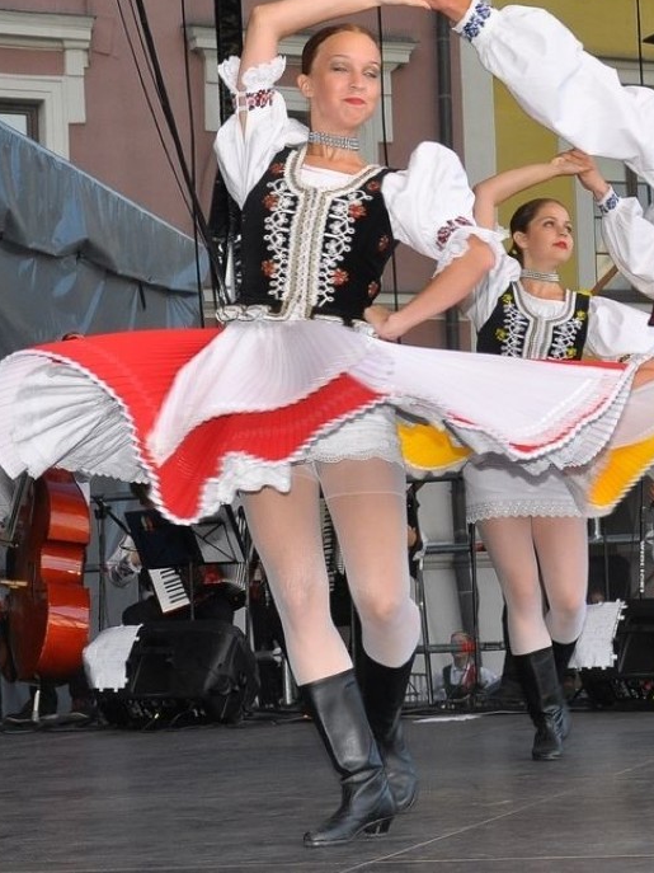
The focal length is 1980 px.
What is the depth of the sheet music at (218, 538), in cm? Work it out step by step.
Edges: (221, 508), (239, 562)
Physical span ≈ 27.3 cm
Span in the image = √((239 - 221)² + (562 - 508)²) = 57 px
Distance = focal length · physical span / span in the image = 1980 · 27.3 / 57 = 948.3 cm
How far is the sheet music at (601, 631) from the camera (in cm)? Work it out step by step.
Edges: (611, 601), (591, 670)
Physical span ≈ 29.9 cm
Span in the image = √((611 - 591)² + (670 - 601)²) = 72 px
Distance = focal length · physical span / span in the image = 1980 · 29.9 / 72 = 822.2 cm
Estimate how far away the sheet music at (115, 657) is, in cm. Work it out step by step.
Edges: (113, 626), (113, 692)
Physical span ≈ 28.6 cm
Span in the image = 692 - 626 = 66 px
Distance = focal length · physical span / span in the image = 1980 · 28.6 / 66 = 858.0 cm
